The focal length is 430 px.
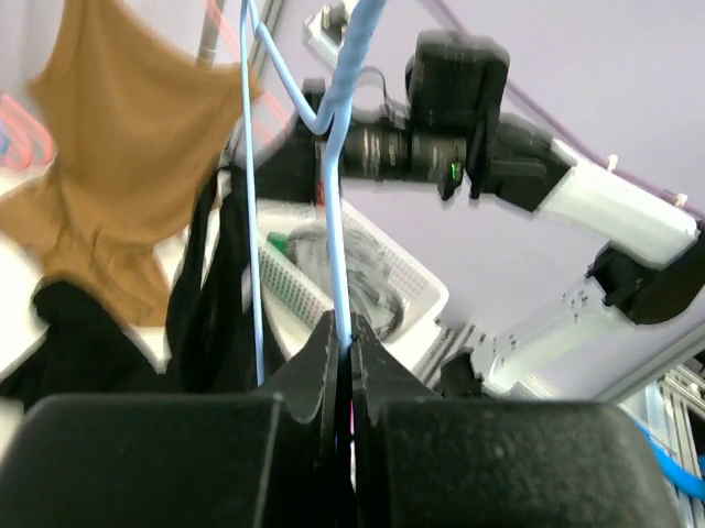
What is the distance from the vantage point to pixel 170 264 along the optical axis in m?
0.695

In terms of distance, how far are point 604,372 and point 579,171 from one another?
63.0cm

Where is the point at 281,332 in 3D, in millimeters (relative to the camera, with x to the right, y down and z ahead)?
(-117, 104, 693)

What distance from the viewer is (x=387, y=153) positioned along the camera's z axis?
34.8 centimetres

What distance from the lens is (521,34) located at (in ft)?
2.316

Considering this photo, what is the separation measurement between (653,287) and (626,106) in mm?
383

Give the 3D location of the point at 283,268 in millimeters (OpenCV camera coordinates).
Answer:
(-111, 1, 676)

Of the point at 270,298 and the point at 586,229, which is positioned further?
the point at 270,298

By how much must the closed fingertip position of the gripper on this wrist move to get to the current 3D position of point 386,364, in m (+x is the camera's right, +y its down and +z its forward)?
(0.009, 0.002, -0.053)

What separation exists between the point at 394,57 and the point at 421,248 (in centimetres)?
39.2

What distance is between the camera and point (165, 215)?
0.625 metres

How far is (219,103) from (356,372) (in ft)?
1.688

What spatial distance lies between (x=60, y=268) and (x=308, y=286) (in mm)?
348

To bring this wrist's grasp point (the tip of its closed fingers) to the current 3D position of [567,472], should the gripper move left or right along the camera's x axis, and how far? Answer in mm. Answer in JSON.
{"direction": "right", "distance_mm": 18}

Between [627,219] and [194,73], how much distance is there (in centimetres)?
50.4

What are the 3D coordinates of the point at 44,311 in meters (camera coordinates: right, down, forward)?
(-0.390, 0.055, 0.535)

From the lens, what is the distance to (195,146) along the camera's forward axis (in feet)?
1.856

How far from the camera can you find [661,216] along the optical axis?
1.316 ft

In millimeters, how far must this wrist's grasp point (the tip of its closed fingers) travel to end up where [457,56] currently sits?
243

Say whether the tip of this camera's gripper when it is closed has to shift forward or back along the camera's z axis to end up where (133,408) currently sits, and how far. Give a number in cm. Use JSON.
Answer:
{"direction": "back", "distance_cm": 11.5}

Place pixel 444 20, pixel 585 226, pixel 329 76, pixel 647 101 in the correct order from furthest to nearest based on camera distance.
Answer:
pixel 329 76, pixel 444 20, pixel 647 101, pixel 585 226

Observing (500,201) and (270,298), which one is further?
(270,298)

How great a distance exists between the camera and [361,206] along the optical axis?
3.243 ft

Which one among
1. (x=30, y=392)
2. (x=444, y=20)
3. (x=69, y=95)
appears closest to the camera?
(x=30, y=392)

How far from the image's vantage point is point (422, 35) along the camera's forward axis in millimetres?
790

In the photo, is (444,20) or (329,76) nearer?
(444,20)

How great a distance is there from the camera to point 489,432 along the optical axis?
1.30 inches
